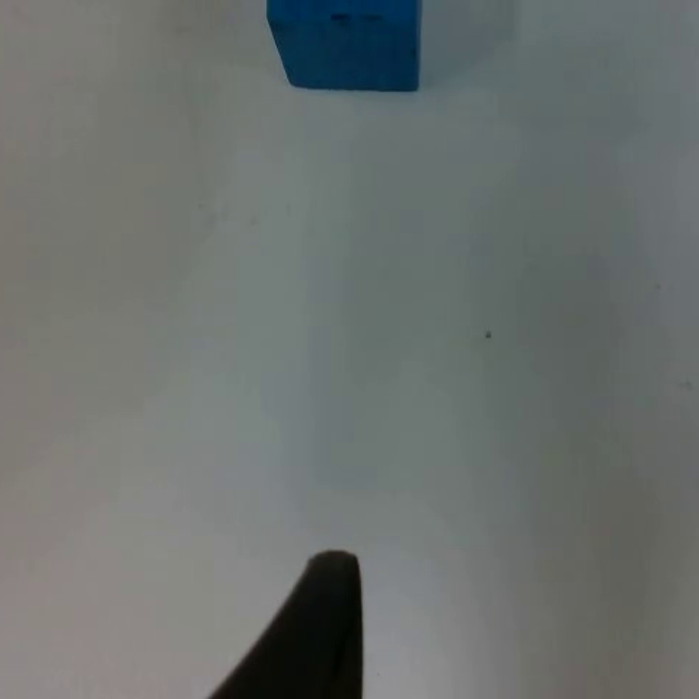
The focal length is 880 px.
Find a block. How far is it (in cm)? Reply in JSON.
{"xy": [345, 41], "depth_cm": 30.4}
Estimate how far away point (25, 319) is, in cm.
33.6
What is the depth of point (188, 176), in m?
0.342
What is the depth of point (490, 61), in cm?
34.3
